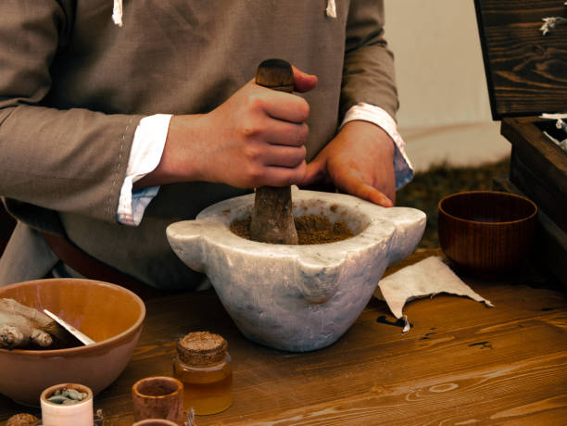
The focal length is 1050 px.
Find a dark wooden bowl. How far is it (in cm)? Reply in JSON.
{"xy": [486, 230], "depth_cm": 133.5}
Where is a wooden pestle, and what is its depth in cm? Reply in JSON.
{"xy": [272, 196], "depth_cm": 119.3}
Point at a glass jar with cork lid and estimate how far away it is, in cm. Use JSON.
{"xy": [204, 372], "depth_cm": 108.0}
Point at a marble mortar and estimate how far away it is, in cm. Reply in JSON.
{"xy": [296, 272], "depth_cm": 110.3}
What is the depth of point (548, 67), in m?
1.552
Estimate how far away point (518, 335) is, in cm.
122.9
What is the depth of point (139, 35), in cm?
126.6
